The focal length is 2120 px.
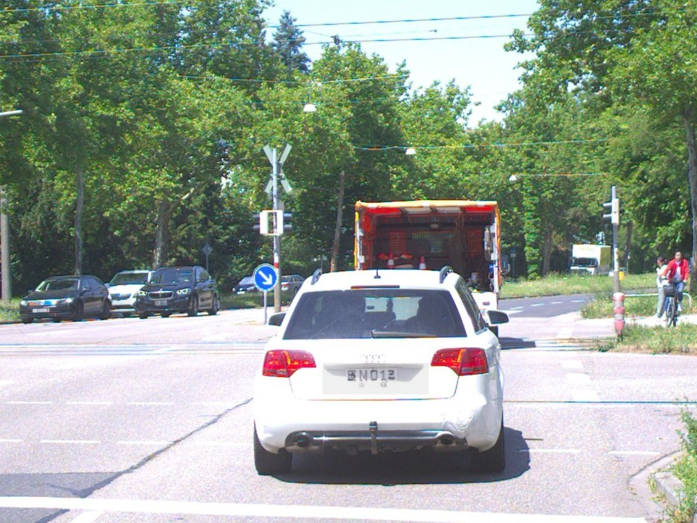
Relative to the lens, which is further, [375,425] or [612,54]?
[612,54]

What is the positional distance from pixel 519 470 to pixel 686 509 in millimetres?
1887

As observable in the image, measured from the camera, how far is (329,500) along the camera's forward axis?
13364mm

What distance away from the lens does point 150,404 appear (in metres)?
21.3

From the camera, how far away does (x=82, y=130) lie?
240ft

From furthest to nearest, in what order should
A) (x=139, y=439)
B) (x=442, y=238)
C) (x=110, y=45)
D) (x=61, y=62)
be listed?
(x=110, y=45)
(x=61, y=62)
(x=442, y=238)
(x=139, y=439)

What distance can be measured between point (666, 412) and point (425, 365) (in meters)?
6.26

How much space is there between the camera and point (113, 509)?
1292 centimetres

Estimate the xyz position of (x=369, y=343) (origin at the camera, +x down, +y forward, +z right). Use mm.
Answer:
(531, 13798, 137)

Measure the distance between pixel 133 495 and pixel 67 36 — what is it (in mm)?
58676

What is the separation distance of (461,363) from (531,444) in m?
3.27

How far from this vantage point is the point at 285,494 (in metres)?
13.7

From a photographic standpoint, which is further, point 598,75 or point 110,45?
point 110,45

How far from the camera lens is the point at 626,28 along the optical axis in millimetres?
65010

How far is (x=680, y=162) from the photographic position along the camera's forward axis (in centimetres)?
7137

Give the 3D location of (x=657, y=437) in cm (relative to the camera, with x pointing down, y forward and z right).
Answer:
(143, 1726, 252)

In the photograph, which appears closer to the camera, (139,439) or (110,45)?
(139,439)

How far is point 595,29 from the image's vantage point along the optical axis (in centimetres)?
6384

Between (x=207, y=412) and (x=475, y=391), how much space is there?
704 cm

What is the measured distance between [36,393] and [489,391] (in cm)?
1065

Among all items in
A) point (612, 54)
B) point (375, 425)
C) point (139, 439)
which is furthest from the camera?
point (612, 54)

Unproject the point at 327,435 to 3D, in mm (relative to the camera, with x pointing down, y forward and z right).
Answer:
(1118, 13683, -132)

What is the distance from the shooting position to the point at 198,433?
59.6ft
